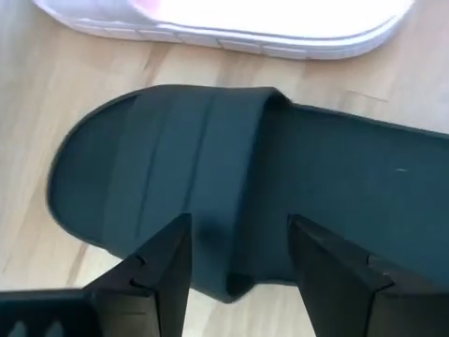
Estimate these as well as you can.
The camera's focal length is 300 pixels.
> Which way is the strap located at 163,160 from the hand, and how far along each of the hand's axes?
3.2 cm to the left, 1.4 cm up and 3.1 cm forward
